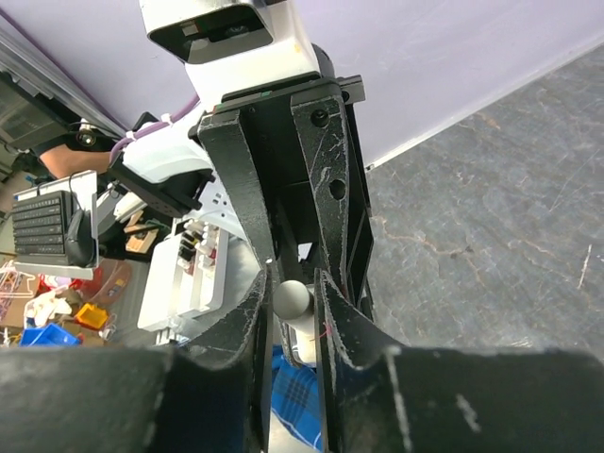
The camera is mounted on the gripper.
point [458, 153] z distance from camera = 722 mm.
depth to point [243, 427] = 63 mm.
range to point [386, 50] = 702 mm.
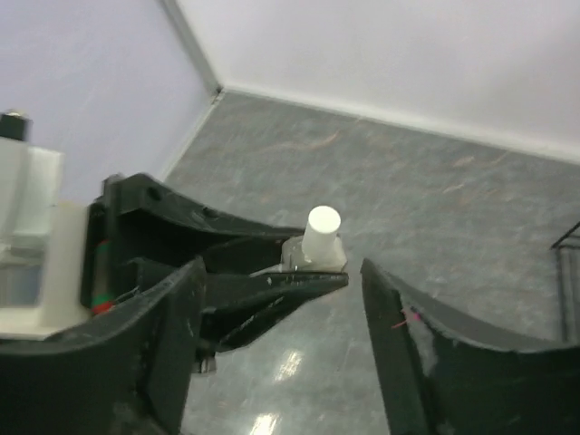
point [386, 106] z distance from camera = 770 mm.
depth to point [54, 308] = 126 mm.
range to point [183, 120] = 918 mm.
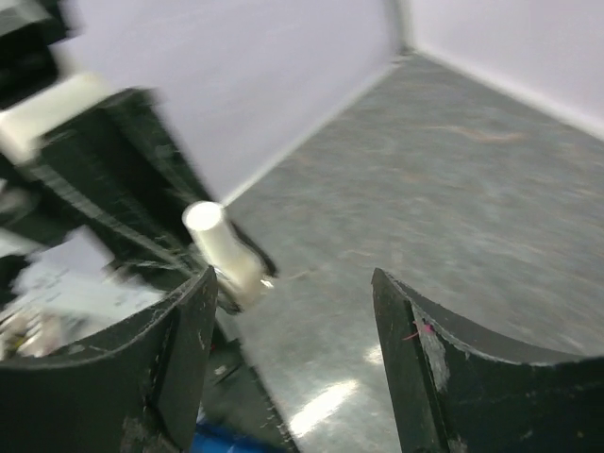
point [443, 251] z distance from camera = 624 mm.
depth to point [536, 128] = 670 mm.
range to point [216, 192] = 894 mm.
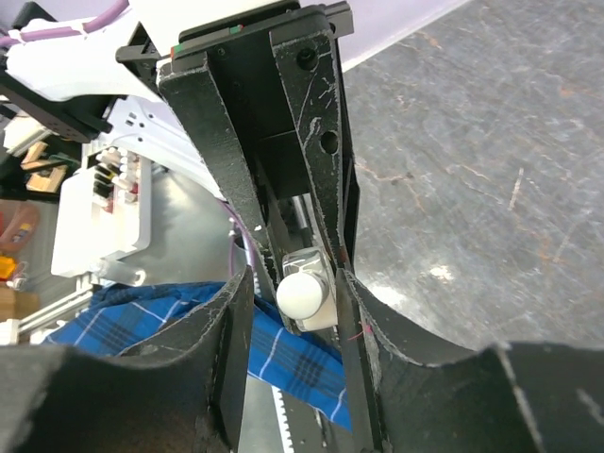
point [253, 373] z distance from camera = 560 mm.
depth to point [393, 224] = 593 mm.
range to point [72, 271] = 849 mm.
